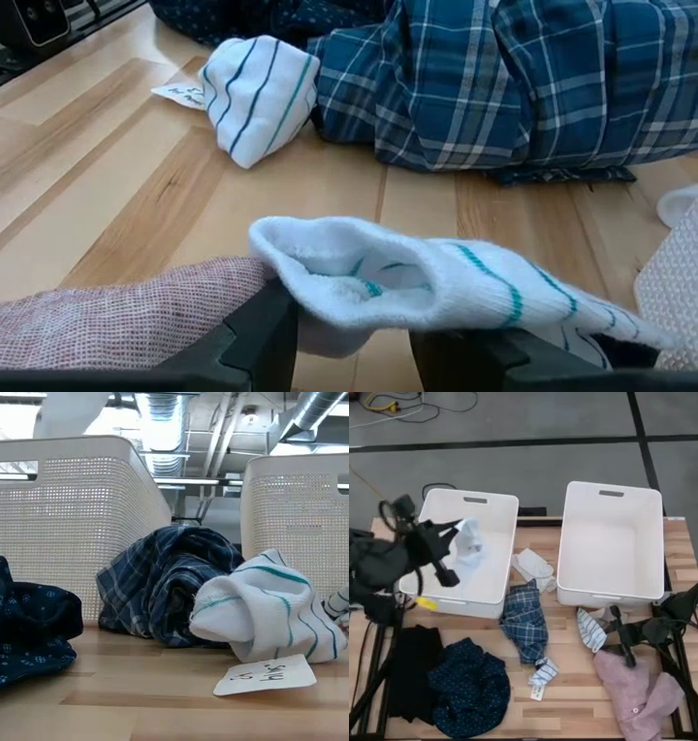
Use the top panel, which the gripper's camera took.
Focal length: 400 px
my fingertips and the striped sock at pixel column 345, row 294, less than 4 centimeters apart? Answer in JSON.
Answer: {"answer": true}
